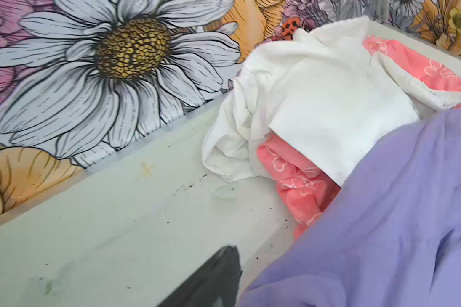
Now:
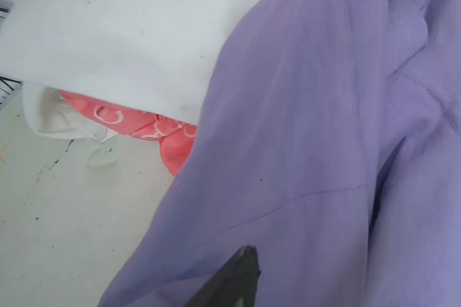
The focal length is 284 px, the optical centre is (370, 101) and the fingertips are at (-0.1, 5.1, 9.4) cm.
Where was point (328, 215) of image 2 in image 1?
[417, 252]
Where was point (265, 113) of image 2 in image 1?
[393, 188]
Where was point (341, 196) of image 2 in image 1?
[426, 243]
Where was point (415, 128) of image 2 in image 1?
out of view
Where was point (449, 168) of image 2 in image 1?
out of view
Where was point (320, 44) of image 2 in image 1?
[429, 162]
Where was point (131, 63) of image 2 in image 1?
[332, 143]
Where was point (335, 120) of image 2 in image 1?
[428, 201]
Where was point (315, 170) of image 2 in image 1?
[412, 226]
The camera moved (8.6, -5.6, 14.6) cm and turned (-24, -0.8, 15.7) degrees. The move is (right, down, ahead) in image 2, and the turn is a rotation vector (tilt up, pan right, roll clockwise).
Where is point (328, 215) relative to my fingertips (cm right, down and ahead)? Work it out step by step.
Match in image 1: (417, 252)
Lens distortion: small
Without the rotation = (417, 252) rotated by (24, 0.8, -15.7) degrees = (436, 106)
Shift in y = 106 - 215 = -109 px
Pixels from centre = 106 - 101 = 5 px
Depth = (focal length · move down - pixels from centre · move ahead) / shift = (284 · (-5.6) - 5 · 14.6) / (-109) = (-1590.4 - 73) / (-109) = -1663.4 / (-109) = 15.3 cm
Right of the camera ≈ -2.2 cm
Down from the camera ≈ 5.7 cm
From the fingertips = (right, down, depth) - fingertips = (-2.2, 5.7, 15.3) - (-0.1, 5.1, 9.4) = (-2.1, 0.6, 5.9) cm
Between the fingers? no
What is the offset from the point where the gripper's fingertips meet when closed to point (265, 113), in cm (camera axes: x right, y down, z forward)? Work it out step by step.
Match in image 1: (393, 188)
Lens distortion: small
Without the rotation = (393, 188) rotated by (24, 0.8, -15.7) degrees = (402, 58)
Shift in x = 402 - 265 = 137 px
Pixels from centre = 402 - 370 = 32 px
Depth = (focal length · move right - pixels from centre · move ahead) / shift = (284 · 8.6 - 32 · 14.6) / 137 = (2442.4 - 467.2) / 137 = 1975.2 / 137 = 14.4 cm
Right of the camera = (x - centre x) · depth / focal length = (265 - 370) · 14.4 / 284 = -5.3 cm
Down from the camera = (y - centre y) · depth / focal length = (113 - 101) · 14.4 / 284 = 0.6 cm
From the fingertips = (right, down, depth) - fingertips = (-5.3, 0.6, 14.4) - (-0.1, 5.1, 9.4) = (-5.2, -4.5, 5.0) cm
Between the fingers? no
